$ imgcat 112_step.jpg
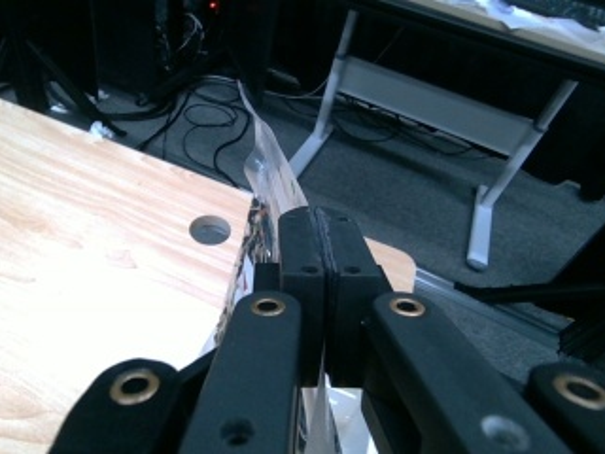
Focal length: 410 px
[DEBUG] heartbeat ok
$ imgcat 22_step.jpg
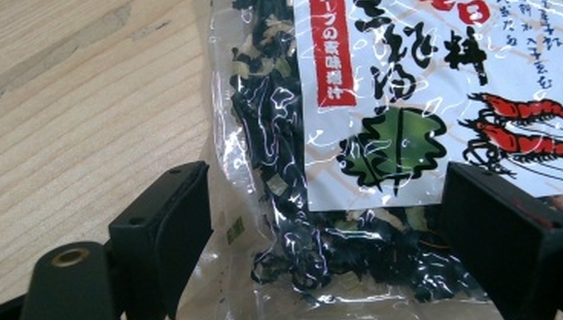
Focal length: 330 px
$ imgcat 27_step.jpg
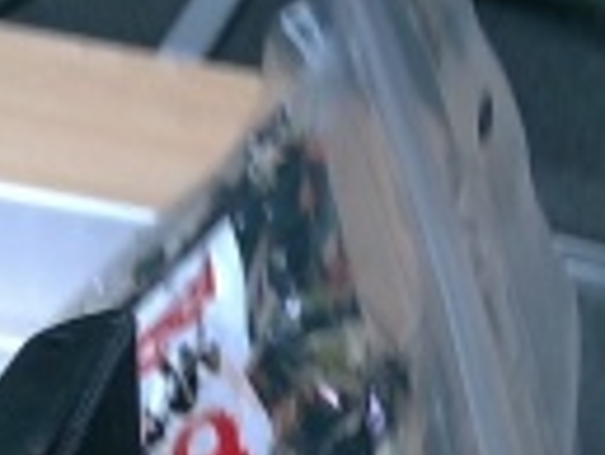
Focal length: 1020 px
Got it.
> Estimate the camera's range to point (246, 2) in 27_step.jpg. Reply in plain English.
From where the picture was taken, point (246, 2) in 27_step.jpg is about 5.3 feet away.
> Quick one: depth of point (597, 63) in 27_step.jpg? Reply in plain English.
The camera sees point (597, 63) in 27_step.jpg at a depth of 5.2 feet.
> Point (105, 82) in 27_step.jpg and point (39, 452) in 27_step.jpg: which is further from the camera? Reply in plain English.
Between point (105, 82) in 27_step.jpg and point (39, 452) in 27_step.jpg, the one lying at greater depth is point (105, 82) in 27_step.jpg.
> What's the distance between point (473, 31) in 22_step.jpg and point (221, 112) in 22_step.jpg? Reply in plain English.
The distance of point (473, 31) in 22_step.jpg from point (221, 112) in 22_step.jpg is about 0.3 feet.
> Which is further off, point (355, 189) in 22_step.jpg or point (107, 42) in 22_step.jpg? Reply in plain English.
Given point (355, 189) in 22_step.jpg and point (107, 42) in 22_step.jpg, the farther one from the lens is point (107, 42) in 22_step.jpg.
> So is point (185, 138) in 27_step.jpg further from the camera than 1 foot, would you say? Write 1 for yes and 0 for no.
1
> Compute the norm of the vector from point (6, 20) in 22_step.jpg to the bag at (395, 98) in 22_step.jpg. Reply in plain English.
A straight line from point (6, 20) in 22_step.jpg to the bag at (395, 98) in 22_step.jpg would be 0.5 feet long.
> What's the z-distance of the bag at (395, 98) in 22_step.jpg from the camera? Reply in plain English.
The bag at (395, 98) in 22_step.jpg sits 0.4 feet from the camera.
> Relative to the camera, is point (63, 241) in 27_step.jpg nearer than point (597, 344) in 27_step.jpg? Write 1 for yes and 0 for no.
1
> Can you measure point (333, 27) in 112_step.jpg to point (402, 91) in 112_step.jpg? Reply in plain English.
The estimated distance from point (402, 91) in 112_step.jpg to point (333, 27) in 112_step.jpg is 1.5 feet.
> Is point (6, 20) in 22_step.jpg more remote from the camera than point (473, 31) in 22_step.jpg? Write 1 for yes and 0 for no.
1
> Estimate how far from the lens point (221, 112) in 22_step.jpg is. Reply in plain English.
The estimated depth of point (221, 112) in 22_step.jpg from the camera is 0.4 feet.
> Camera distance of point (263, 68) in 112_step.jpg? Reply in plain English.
Point (263, 68) in 112_step.jpg sits 5.1 feet from the camera.
